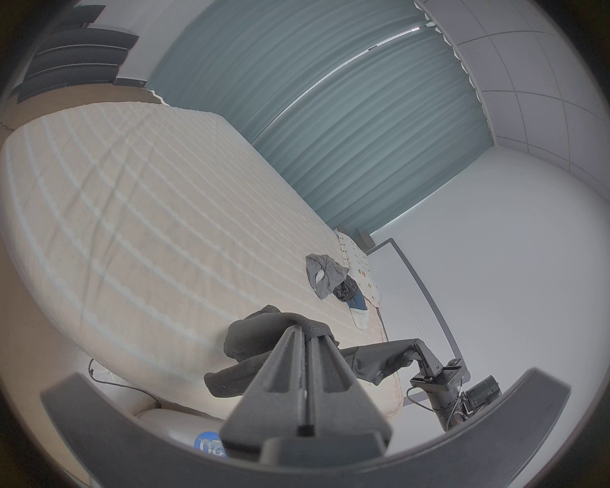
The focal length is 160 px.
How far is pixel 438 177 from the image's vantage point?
154.4 cm

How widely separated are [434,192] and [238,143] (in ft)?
7.026

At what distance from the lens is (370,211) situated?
1858mm

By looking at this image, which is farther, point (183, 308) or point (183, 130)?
point (183, 130)

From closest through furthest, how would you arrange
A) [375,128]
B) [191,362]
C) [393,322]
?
[191,362] → [393,322] → [375,128]

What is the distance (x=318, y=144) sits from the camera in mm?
1463

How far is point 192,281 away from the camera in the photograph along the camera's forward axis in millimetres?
316

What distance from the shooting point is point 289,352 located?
6.7 centimetres

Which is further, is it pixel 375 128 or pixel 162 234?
pixel 375 128

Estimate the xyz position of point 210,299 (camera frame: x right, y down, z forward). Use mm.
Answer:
(-210, 125, 328)

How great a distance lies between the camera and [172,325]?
0.232 metres

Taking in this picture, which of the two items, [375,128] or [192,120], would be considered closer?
[192,120]

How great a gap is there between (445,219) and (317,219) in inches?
50.95

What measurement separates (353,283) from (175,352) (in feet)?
2.732

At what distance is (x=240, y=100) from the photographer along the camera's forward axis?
120.6cm

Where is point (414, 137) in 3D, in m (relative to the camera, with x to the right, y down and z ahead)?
(1.158, -1.106, 1.335)

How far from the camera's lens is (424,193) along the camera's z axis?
5.495 feet

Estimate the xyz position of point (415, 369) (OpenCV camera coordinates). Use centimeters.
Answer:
(70.2, 80.1, 75.4)

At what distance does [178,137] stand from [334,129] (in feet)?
4.442

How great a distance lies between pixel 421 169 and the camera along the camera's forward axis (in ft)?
4.980

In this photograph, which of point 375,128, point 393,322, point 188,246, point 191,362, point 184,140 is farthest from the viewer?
point 375,128

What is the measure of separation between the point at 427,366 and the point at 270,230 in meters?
0.677

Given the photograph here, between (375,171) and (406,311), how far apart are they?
1377mm
